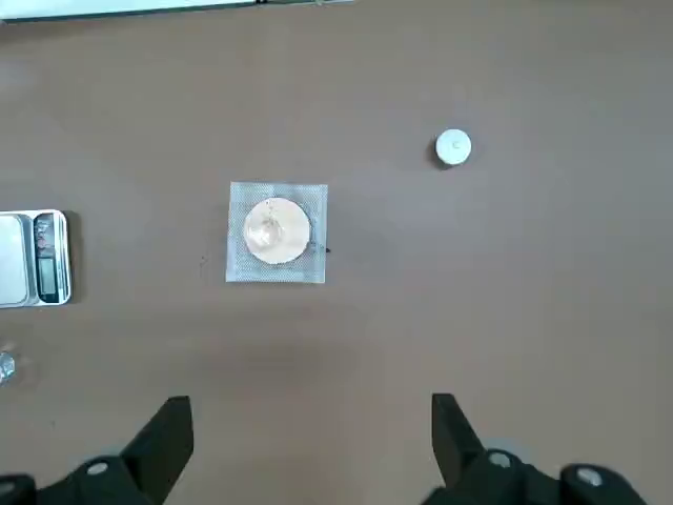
From the viewpoint of this photo, the spot at (292, 294) is 64.4 centimetres away.
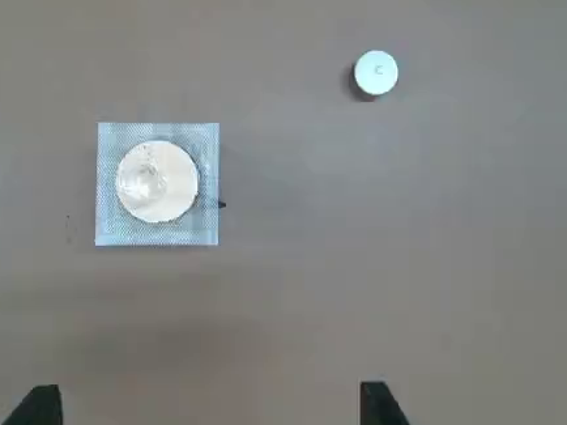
From the viewpoint of this photo, the spot at (451, 88) is 65.0 centimetres away.
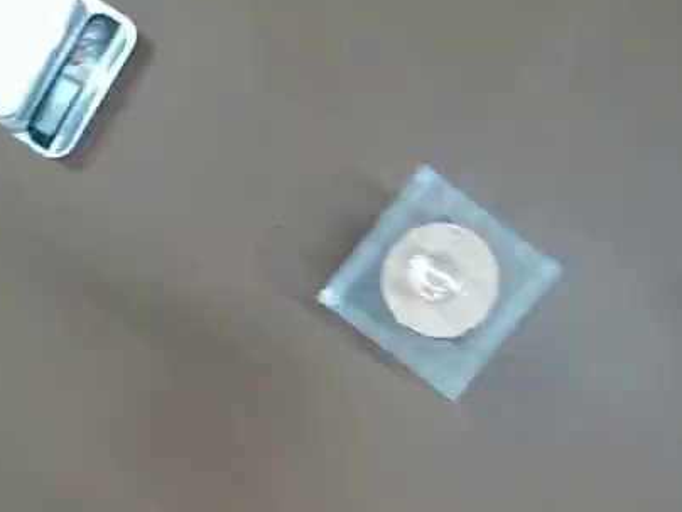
From the viewpoint of this photo, the spot at (444, 489) is 60.7 centimetres away.
